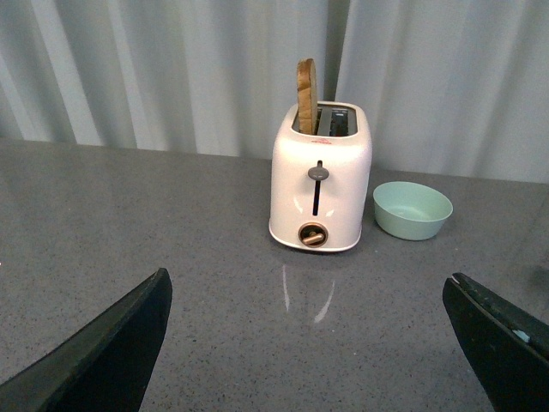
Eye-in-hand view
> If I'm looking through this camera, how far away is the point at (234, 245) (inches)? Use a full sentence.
The point at (234, 245) lies at roughly 19.8 inches from the camera.
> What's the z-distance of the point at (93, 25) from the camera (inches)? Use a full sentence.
The image puts the point at (93, 25) at a depth of 26.8 inches.
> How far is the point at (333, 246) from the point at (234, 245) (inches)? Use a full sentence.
From the point at (333, 246) to the point at (234, 245) it is 5.7 inches.
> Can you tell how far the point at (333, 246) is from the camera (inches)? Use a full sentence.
The distance from the camera to the point at (333, 246) is 18.2 inches.
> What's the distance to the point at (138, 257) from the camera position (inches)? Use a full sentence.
Measured from the camera, the point at (138, 257) is 18.9 inches away.
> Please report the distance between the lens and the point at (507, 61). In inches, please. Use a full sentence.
The point at (507, 61) lies at roughly 23.0 inches from the camera.
